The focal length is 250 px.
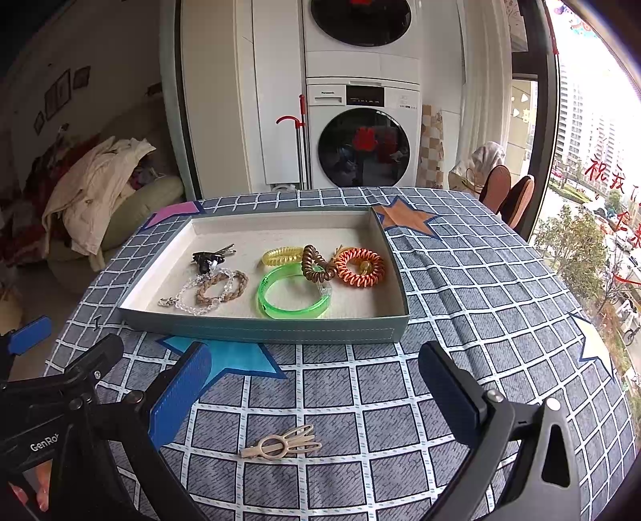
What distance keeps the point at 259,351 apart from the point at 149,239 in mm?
353

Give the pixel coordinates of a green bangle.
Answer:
[294, 290]

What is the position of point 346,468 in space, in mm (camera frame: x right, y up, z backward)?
(22, -130, -126)

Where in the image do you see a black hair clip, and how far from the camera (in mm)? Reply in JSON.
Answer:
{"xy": [210, 255], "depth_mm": 293}

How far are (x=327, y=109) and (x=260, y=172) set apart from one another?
49.0 cm

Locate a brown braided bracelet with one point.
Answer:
(220, 287)

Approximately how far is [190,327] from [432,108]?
149.1 cm

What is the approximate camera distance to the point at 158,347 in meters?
0.21

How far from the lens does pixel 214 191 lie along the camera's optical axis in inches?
42.42

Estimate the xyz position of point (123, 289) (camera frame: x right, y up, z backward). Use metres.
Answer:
(-0.278, -0.023, -0.282)

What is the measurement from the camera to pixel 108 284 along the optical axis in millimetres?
294

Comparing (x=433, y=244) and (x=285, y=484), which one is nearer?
(x=285, y=484)

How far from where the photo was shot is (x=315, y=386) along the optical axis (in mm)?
179

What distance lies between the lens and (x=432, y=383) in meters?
0.08

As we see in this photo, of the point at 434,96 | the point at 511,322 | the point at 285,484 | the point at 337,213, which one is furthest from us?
the point at 434,96

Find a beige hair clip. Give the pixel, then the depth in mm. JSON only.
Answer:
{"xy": [282, 444], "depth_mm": 141}

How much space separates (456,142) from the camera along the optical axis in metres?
1.19

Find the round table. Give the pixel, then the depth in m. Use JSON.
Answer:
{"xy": [480, 304], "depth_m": 0.231}

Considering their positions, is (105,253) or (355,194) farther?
(105,253)

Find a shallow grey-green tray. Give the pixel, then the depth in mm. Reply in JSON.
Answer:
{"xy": [264, 330], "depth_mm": 198}

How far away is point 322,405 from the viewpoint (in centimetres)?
16.6

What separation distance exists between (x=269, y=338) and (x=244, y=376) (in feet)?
0.13

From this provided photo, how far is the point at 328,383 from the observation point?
0.592 ft
